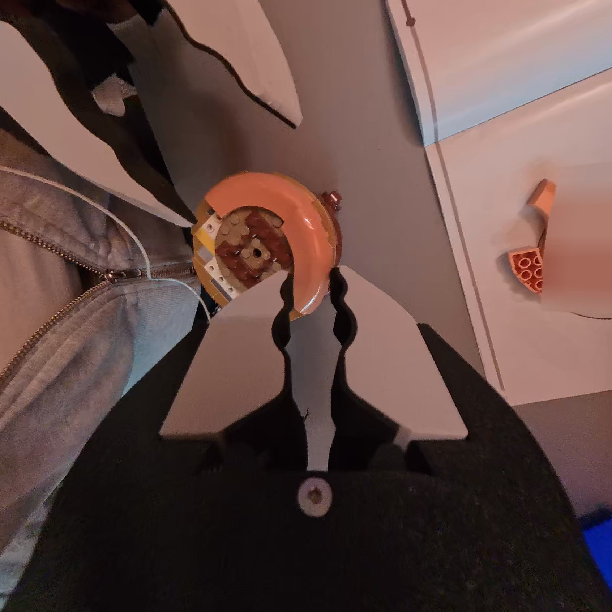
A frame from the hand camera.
How far away from the viewer does the spot at column 435, row 389 sit (cm)?
About 7.2 centimeters
Estimate the camera's range to the spot at column 388, row 281. Answer in cm.
About 20.9 centimeters
What depth does the camera see the spot at column 259, row 444 at (cm)?
About 7.3 centimeters
What depth would a depth sensor at the camera report for the spot at column 157, row 109 (cm)?
About 20.8 centimeters
Tell me the distance from the viewpoint to the spot at column 27, row 135. Answer in cm.
About 11.2 centimeters
I'd like the distance from the camera to the spot at column 158, row 41. Answer in cm.
About 19.3 centimeters
